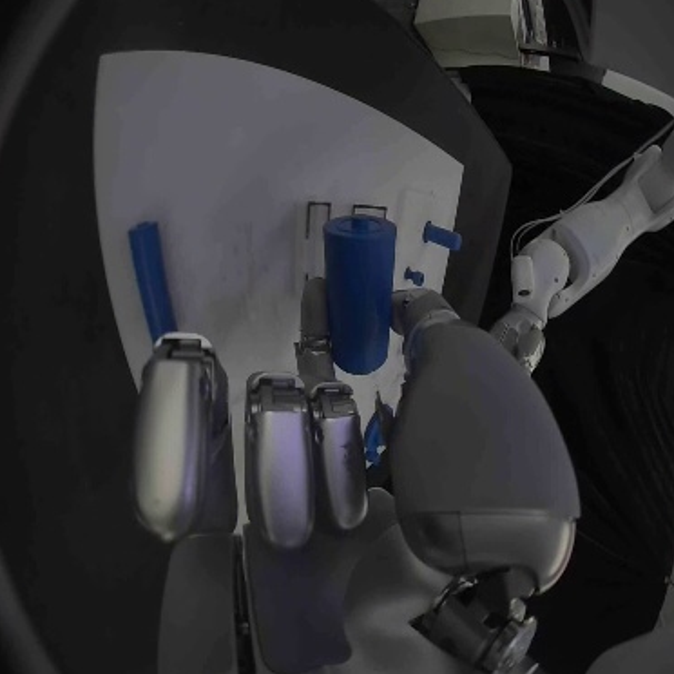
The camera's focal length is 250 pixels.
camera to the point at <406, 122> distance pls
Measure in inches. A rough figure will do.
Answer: 8 inches
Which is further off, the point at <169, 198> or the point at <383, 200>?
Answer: the point at <383, 200>
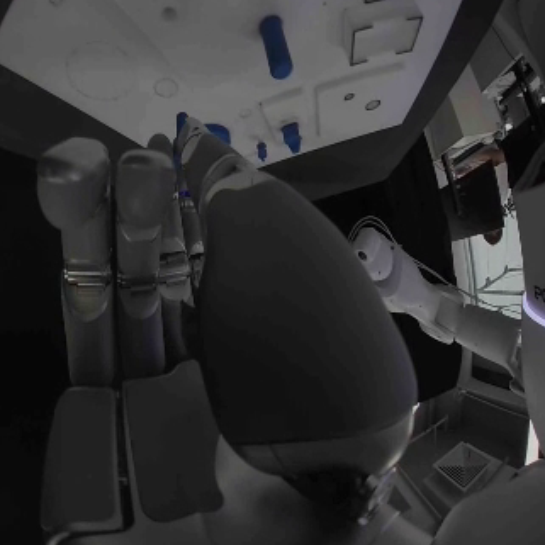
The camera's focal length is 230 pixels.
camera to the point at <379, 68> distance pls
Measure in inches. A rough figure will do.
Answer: 8 inches
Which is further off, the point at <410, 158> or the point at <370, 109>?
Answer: the point at <410, 158>
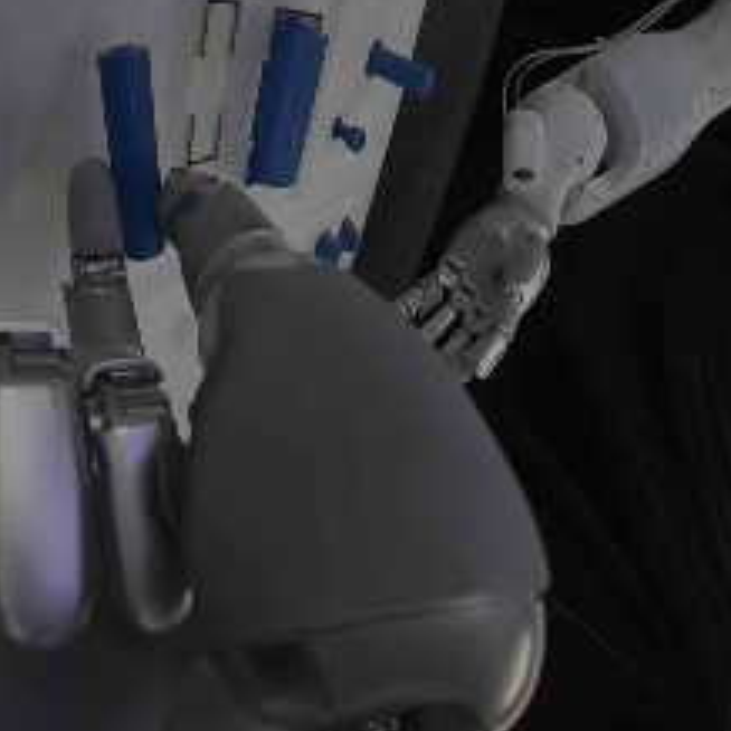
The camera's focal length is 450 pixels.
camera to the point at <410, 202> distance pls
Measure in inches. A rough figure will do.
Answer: 22 inches
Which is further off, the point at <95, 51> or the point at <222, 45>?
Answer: the point at <222, 45>
